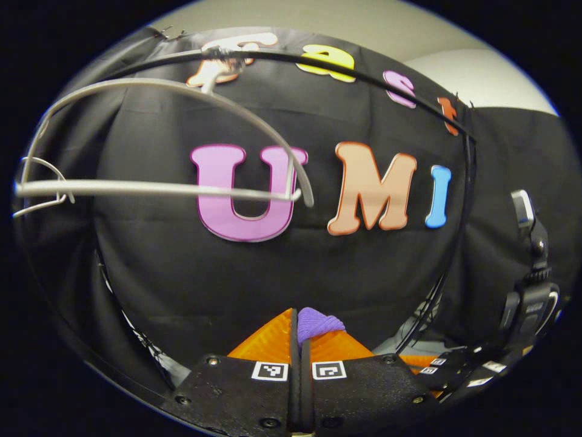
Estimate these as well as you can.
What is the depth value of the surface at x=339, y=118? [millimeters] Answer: About 487 millimeters
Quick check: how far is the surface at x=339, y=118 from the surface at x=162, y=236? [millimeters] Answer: About 619 millimeters
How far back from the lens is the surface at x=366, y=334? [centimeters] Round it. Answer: About 61 centimeters
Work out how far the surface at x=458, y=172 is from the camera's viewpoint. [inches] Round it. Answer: About 23 inches
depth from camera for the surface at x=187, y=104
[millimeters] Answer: About 403 millimeters
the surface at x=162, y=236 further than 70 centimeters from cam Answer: No
